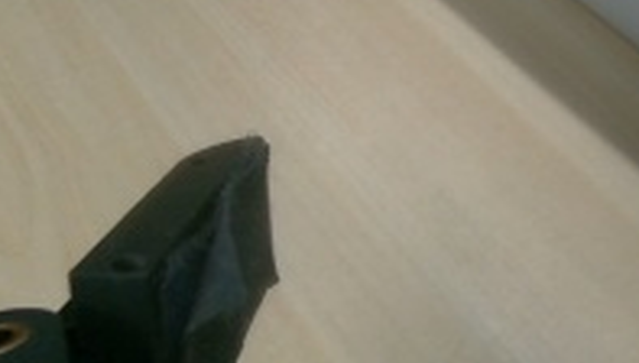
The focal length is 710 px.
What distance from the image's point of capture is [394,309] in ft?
0.575

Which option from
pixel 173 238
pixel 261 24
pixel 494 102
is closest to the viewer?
pixel 173 238

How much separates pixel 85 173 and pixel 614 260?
0.475 feet

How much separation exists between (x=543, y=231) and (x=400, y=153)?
0.045 metres

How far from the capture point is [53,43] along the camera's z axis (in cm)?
23.5

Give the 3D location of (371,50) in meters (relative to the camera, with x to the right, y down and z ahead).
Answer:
(0.016, -0.040, 0.215)

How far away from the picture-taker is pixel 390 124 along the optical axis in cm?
20.1

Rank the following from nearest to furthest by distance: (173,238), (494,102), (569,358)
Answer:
1. (173,238)
2. (569,358)
3. (494,102)

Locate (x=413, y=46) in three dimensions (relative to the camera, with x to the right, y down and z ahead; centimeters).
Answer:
(2.9, -4.1, 21.3)

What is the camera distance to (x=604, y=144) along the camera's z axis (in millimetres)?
187

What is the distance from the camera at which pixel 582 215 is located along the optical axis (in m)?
0.179

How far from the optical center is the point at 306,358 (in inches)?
6.82

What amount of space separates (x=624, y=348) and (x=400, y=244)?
6.0 centimetres

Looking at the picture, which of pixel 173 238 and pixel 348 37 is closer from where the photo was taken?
pixel 173 238

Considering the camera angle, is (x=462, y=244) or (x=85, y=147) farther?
(x=85, y=147)

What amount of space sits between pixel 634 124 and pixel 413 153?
2.50 inches

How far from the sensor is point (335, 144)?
0.201 m

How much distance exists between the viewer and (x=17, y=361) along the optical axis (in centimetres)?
6.7

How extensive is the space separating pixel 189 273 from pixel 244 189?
1.8 cm

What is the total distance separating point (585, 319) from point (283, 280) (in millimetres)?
75

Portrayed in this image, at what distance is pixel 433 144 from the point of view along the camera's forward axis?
196 millimetres

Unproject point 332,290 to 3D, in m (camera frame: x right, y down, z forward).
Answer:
(0.004, 0.027, 0.180)

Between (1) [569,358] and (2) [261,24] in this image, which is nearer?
(1) [569,358]
